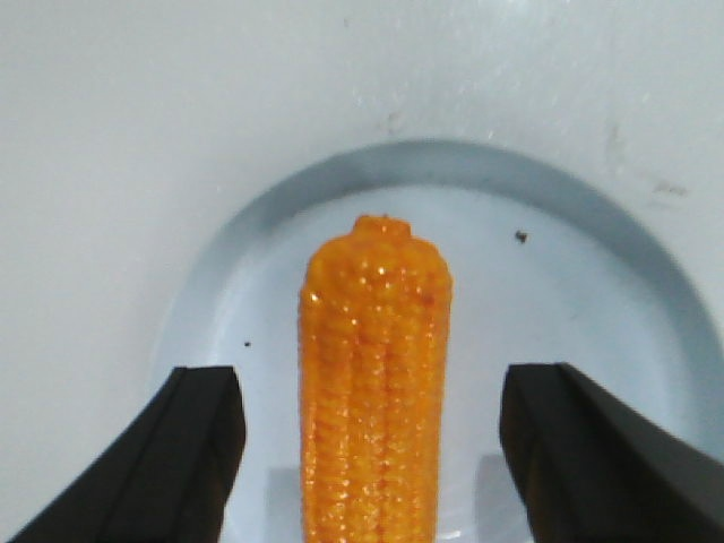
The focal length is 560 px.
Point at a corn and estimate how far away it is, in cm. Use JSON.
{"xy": [376, 294], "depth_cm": 13.7}
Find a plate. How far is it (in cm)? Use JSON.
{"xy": [563, 279], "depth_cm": 17.1}
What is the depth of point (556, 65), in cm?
17.1
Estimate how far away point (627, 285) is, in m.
0.167
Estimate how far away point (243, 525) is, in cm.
19.0
